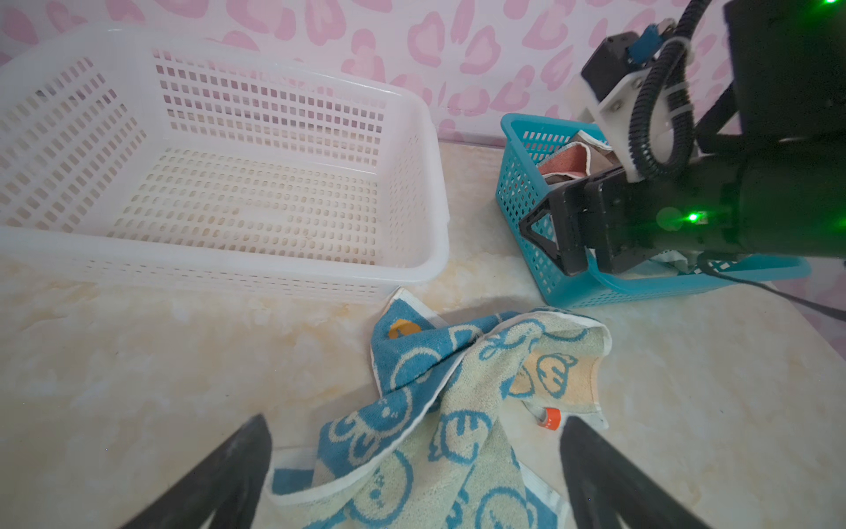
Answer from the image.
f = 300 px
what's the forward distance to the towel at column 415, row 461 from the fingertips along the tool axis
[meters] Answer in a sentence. Measured along the approach axis, the fingertips are short of the towel at column 415, row 461 by 0.072m.
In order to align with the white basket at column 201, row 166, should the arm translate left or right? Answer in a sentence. To grasp the white basket at column 201, row 166, the jaws have to slide left.
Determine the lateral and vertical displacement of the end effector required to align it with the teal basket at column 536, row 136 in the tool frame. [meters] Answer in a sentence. To center the teal basket at column 536, row 136 on the tool axis, the gripper moves 0.180m right and 0.050m up.
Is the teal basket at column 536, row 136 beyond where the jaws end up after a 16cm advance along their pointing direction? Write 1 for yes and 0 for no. 1
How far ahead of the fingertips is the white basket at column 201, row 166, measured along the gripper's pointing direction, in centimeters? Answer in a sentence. In the gripper's forward direction, the gap from the tips to the white basket at column 201, row 166 measures 30.0cm.
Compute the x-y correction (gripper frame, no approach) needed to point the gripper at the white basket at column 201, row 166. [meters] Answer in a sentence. To line the gripper up with the white basket at column 201, row 166 in its own frame, it should move 0.243m left and 0.027m up.
